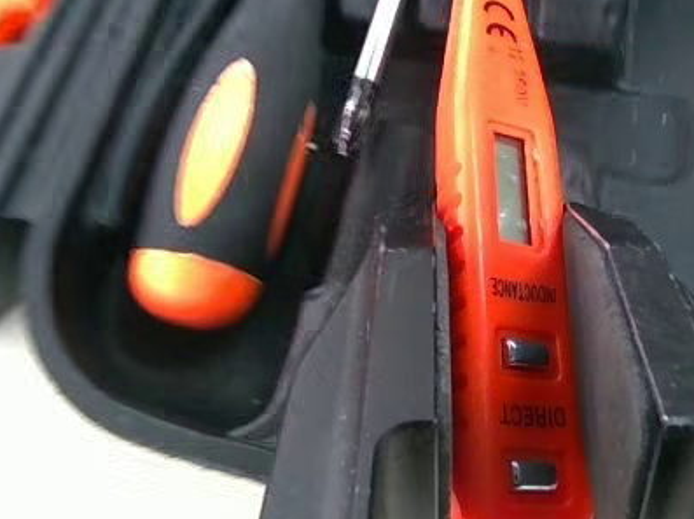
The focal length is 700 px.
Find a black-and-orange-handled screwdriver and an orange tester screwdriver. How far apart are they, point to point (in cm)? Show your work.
Black-and-orange-handled screwdriver: pixel (231, 159), depth ≈ 12.0 cm
Orange tester screwdriver: pixel (520, 470), depth ≈ 7.8 cm
Gap across the image ≈ 5.8 cm
Depth gap = 12.0 − 7.8 = 4.2 cm
Straight-line distance = √(gap across the image² + depth gap²) = √(5.8² + 4.2²) = 7.2 cm
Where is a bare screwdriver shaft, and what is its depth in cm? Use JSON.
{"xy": [380, 34], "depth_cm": 13.4}
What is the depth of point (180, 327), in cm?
11.7
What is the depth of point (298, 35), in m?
0.133
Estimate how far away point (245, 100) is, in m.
0.124
